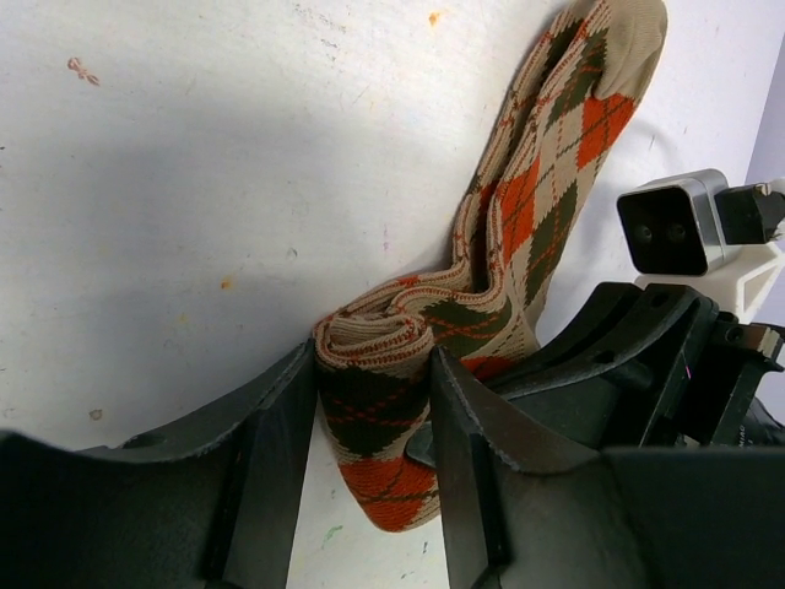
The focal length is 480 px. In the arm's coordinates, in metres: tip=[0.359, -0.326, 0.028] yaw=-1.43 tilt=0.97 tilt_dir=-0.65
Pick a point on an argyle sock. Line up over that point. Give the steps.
Argyle sock: at (579, 86)
Going straight down, the gripper lands at: (371, 354)
Error right in the picture ≈ 0.114 m
Error up in the picture ≈ 0.090 m
Picture right, in the arm's axes = (cos(yaw), sin(yaw)) = (cos(-1.43), sin(-1.43)) = (0.140, -0.990)
Picture up, in the arm's axes = (-sin(yaw), cos(yaw)) = (0.990, 0.140)
Move = error right × picture right + error up × picture up = 0.114 × (0.140, -0.990) + 0.090 × (0.990, 0.140) = (0.105, -0.100) m
New position = tip + move = (0.359, -0.326) + (0.105, -0.100) = (0.464, -0.426) m
Length of the move = √(0.105² + (-0.100)²) = 0.145 m
Lined up before the move (within 0.02 m)? 0.145 ≥ 0.02, so no
